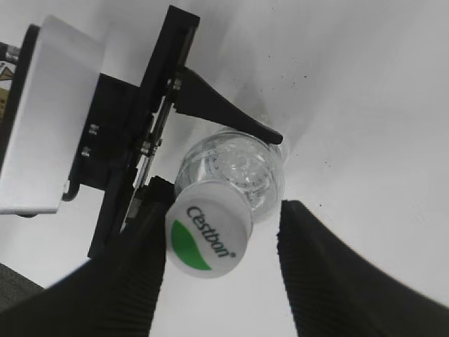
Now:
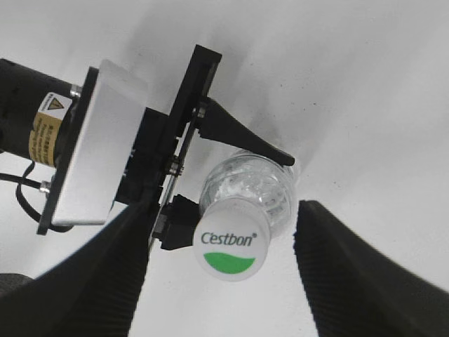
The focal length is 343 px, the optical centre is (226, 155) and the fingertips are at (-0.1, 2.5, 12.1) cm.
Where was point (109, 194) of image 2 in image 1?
[59, 178]
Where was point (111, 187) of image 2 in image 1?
[61, 169]
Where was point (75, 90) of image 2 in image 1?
[12, 52]
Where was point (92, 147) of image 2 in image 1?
[34, 120]
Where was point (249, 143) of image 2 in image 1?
[232, 119]
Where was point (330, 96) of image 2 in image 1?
[321, 68]
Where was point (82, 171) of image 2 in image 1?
[24, 151]
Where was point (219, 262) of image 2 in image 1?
[191, 257]
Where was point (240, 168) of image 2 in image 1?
[223, 146]
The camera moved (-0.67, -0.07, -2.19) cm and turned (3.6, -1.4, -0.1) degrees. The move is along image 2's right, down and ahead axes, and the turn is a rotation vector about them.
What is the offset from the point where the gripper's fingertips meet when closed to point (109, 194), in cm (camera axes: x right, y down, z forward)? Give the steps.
Same point in image 1: (59, 178)
Lens distortion: small
Without the rotation = (59, 178) rotated by (-3.6, 1.4, 0.1) degrees = (68, 199)
Parallax in x = 68 - 109 = -41 px
Pixels from centre = 68 - 226 = -158 px
Depth = (focal length * move right - pixels from centre * move ahead) / parallax = (343 * (-0.67) - (-158) * (-2.19)) / (-41) = (-229.81 - 346.02) / (-41) = -575.83 / (-41) = 14.0 cm
Right of the camera = (x - centre x) * depth / focal length = (109 - 226) * 14.0 / 343 = -4.8 cm
Down from the camera = (y - centre y) * depth / focal length = (194 - 155) * 14.0 / 343 = 1.6 cm
Offset = (right, down, depth) - fingertips = (-4.8, 1.6, 14.0) - (-0.1, 2.5, 12.1) = (-4.7, -0.9, 1.9) cm
Between the fingers? no
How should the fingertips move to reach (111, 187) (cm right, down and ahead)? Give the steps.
Same point in image 1: (61, 169)
Lens distortion: small
Without the rotation = (61, 169) rotated by (-3.6, 1.4, 0.1) degrees = (70, 190)
Parallax in x = 70 - 111 = -41 px
Pixels from centre = 70 - 226 = -156 px
Depth = (focal length * move right - pixels from centre * move ahead) / parallax = (343 * (-0.67) - (-156) * (-2.19)) / (-41) = (-229.81 - 341.64) / (-41) = -571.45 / (-41) = 13.9 cm
Right of the camera = (x - centre x) * depth / focal length = (111 - 226) * 13.9 / 343 = -4.7 cm
Down from the camera = (y - centre y) * depth / focal length = (187 - 155) * 13.9 / 343 = 1.3 cm
Offset = (right, down, depth) - fingertips = (-4.7, 1.3, 13.9) - (-0.1, 2.5, 12.1) = (-4.6, -1.2, 1.8) cm
Between the fingers? no
